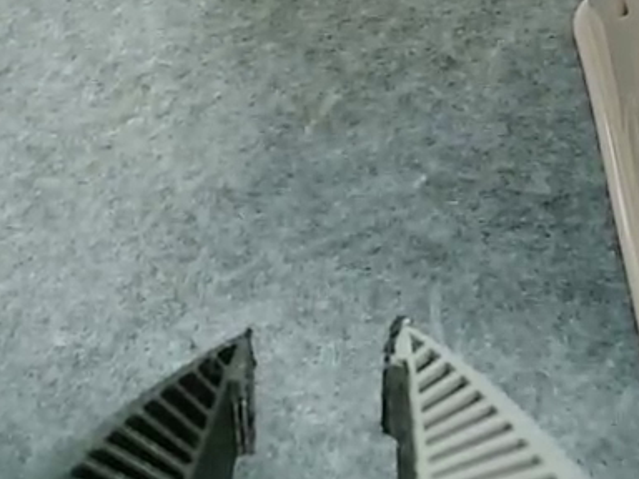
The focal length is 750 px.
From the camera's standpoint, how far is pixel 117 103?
0.269 meters

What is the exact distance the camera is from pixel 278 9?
27.3 centimetres

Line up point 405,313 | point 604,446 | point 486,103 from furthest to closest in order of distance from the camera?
1. point 486,103
2. point 405,313
3. point 604,446

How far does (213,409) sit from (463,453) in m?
0.037

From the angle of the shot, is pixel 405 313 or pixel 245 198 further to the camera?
pixel 245 198

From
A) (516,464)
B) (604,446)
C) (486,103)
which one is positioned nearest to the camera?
(516,464)

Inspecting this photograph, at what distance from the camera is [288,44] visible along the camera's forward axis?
26.1 centimetres

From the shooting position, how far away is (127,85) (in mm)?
273

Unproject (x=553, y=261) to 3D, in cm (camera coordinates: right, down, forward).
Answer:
(5.9, 0.6, 19.1)

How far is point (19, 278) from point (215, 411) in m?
0.151

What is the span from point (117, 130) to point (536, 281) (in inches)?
6.00

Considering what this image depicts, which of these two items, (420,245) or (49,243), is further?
(49,243)

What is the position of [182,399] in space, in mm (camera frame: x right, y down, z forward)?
(-21, 25, 114)

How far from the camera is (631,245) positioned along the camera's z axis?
0.596 feet

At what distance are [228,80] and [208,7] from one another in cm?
4.3

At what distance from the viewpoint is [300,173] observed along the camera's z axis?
0.750 feet

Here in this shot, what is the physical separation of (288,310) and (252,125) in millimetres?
71

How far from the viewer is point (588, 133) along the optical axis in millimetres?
208

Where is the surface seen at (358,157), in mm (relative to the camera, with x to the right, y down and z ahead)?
(12, -25, 226)

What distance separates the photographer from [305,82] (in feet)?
0.816

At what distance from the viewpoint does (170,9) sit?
11.45 inches

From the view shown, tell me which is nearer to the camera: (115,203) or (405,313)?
(405,313)

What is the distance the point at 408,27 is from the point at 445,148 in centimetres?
5.4
